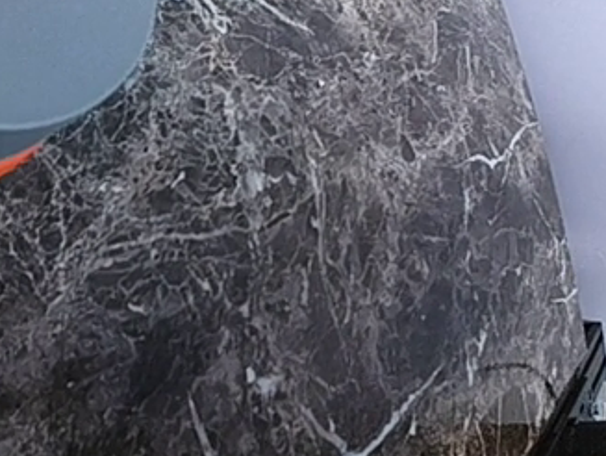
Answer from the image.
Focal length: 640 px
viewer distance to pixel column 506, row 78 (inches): 21.0
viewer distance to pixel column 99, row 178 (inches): 7.7
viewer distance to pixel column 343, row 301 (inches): 11.3
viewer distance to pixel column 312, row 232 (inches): 10.9
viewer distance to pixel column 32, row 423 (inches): 6.4
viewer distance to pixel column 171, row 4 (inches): 9.2
